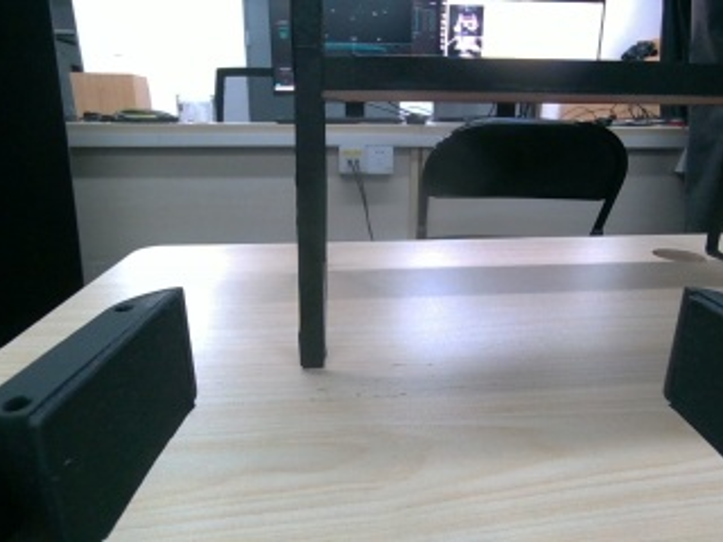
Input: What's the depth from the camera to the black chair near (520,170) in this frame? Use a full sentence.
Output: From the lens, the black chair near (520,170) is about 102.9 cm away.
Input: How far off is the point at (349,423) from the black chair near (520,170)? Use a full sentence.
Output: The Euclidean distance from the black chair near (520,170) to the point at (349,423) measures 90.5 cm.
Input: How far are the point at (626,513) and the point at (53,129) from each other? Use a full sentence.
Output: The vector from the point at (626,513) to the point at (53,129) has a length of 133.9 cm.
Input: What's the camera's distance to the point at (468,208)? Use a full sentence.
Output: In camera coordinates, the point at (468,208) has a depth of 153.3 cm.
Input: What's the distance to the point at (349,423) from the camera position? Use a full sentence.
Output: The point at (349,423) has a depth from the camera of 24.4 cm.
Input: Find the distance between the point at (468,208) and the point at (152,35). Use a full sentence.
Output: distance from the point at (468,208) to the point at (152,35) is roughly 300.4 cm
